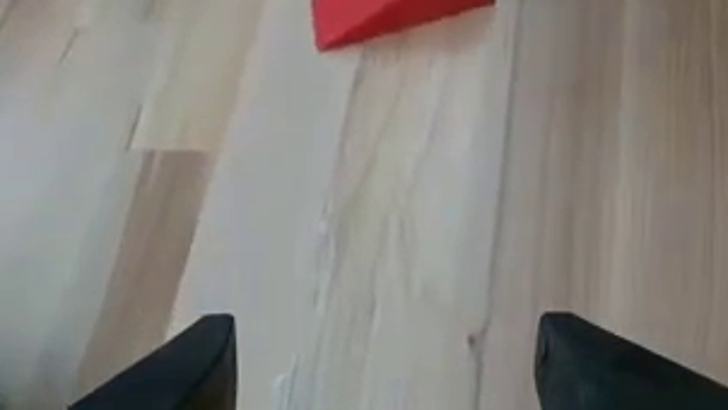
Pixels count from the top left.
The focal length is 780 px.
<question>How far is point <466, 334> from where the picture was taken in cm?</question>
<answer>It's roughly 21.7 cm from the lens.</answer>
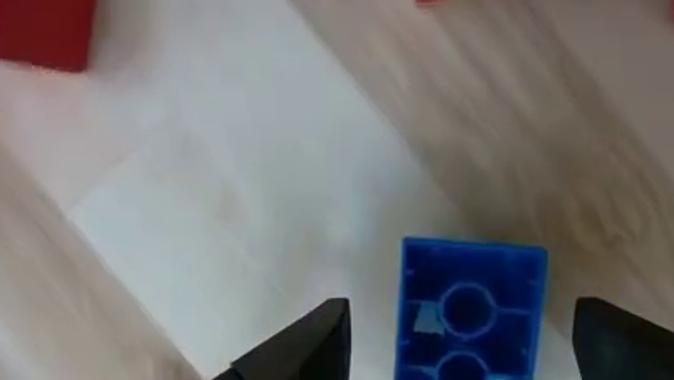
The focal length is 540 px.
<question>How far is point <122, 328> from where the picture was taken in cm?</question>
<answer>It's roughly 16.2 cm from the lens.</answer>
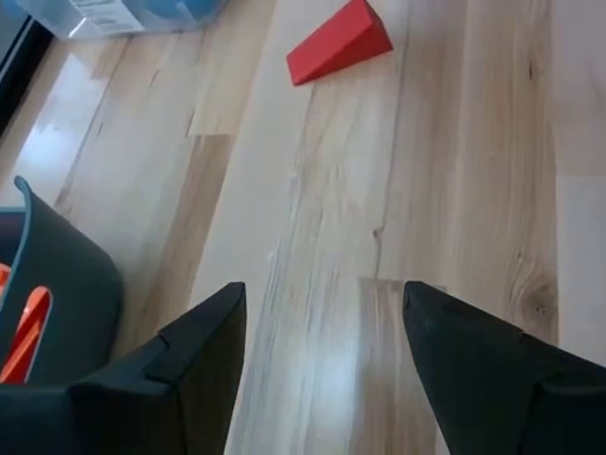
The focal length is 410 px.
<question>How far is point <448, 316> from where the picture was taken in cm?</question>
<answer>It's roughly 8.4 cm from the lens.</answer>
